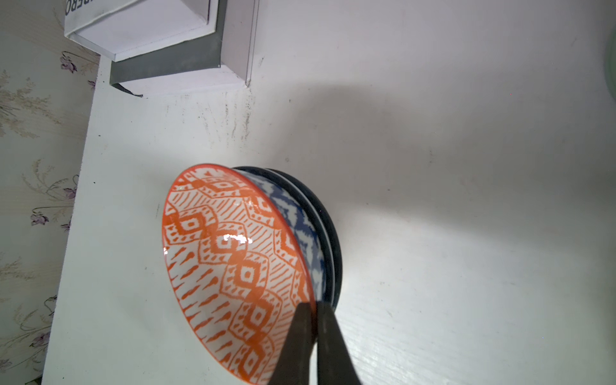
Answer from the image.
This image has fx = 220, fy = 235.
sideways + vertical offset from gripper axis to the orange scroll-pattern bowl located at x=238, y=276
5.2 cm left, 3.3 cm down
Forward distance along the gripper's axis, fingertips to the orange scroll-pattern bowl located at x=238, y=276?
5.1 cm
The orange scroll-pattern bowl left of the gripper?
yes
